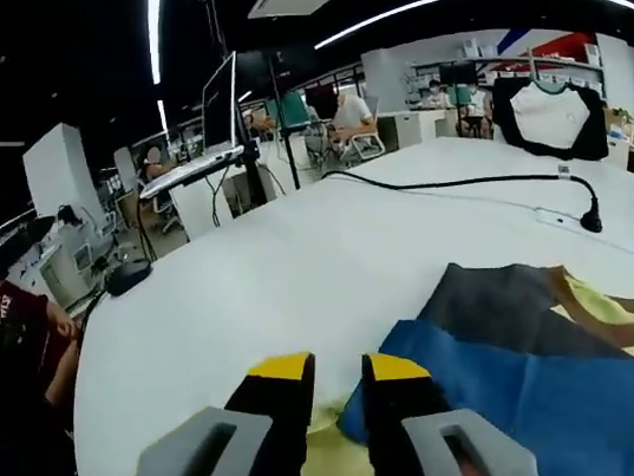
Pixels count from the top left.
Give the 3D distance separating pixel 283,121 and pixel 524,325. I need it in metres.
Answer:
Between pixel 283,121 and pixel 524,325, the distance is 1.809 m.
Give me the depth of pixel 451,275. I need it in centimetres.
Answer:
From where the picture was taken, pixel 451,275 is about 18.3 cm away.
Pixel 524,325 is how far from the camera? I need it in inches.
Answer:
The depth of pixel 524,325 is 4.6 in.
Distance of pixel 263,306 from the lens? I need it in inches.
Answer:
The depth of pixel 263,306 is 8.8 in.
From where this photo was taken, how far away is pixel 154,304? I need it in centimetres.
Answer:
The camera sees pixel 154,304 at a depth of 26.7 cm.
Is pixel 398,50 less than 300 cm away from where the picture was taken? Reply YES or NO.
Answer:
NO.
